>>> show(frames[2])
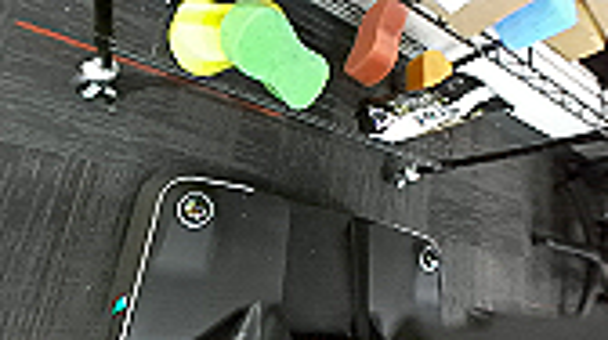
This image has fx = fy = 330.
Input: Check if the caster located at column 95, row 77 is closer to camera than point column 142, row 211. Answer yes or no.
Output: No
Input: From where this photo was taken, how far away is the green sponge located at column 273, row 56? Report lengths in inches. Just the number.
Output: 22.0
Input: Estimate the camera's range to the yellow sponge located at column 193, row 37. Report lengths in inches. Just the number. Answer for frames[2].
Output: 21.5
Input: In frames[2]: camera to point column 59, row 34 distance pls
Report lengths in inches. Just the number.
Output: 27.2
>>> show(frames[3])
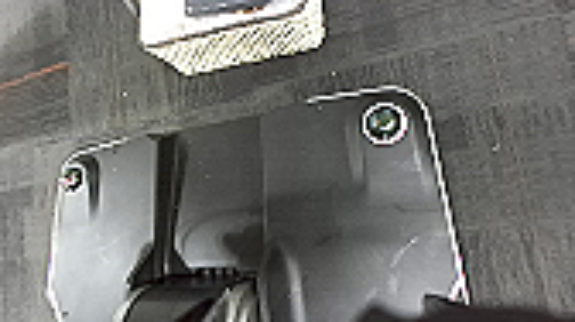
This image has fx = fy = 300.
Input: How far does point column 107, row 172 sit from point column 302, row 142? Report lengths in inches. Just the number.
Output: 14.2
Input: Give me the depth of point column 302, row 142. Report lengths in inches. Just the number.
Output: 16.7
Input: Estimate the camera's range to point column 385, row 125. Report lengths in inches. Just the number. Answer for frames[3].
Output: 14.8
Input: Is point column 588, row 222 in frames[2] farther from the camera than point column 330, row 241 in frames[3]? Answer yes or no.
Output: Yes
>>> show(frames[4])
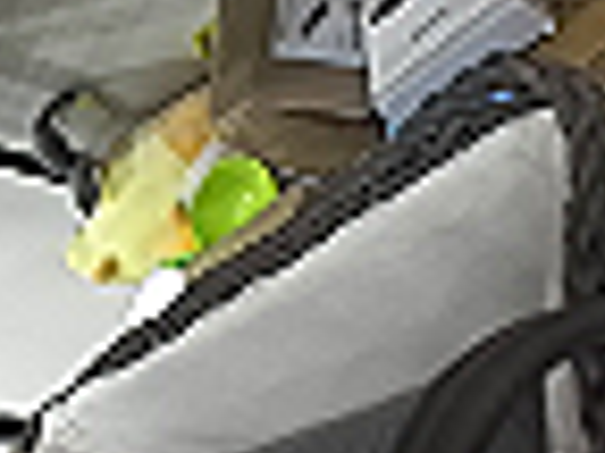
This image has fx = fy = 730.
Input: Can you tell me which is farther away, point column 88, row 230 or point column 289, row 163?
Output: point column 88, row 230
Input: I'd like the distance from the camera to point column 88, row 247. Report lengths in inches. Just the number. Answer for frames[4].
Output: 33.9
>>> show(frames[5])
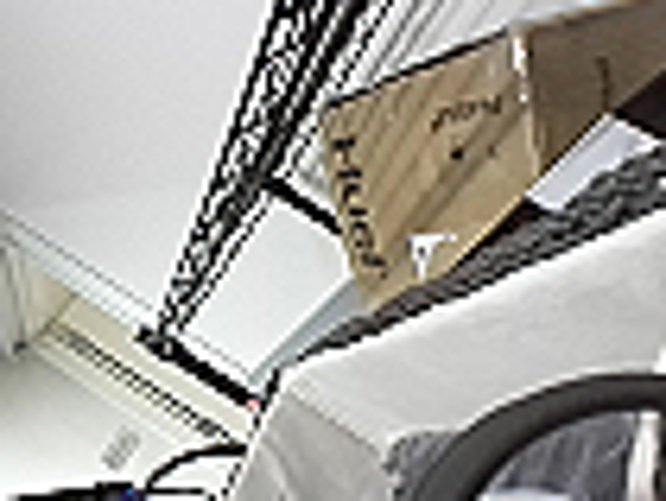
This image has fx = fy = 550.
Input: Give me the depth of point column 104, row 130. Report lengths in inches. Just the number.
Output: 41.5
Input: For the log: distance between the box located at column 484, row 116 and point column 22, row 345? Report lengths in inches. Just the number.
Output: 109.4
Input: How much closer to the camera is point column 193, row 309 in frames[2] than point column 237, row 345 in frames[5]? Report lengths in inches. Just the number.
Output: 44.2
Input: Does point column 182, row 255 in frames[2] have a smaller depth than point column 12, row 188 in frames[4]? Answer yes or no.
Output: Yes
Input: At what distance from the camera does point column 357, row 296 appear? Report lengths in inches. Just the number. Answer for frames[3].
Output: 14.3
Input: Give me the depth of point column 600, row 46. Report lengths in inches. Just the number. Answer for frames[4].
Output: 17.4
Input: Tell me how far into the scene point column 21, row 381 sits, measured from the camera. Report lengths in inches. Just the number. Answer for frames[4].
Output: 61.6
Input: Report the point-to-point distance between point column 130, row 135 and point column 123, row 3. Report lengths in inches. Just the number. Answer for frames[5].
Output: 11.2
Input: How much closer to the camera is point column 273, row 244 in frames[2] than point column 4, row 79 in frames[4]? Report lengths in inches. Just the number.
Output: 10.3
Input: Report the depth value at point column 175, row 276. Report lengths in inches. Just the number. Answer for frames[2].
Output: 18.7
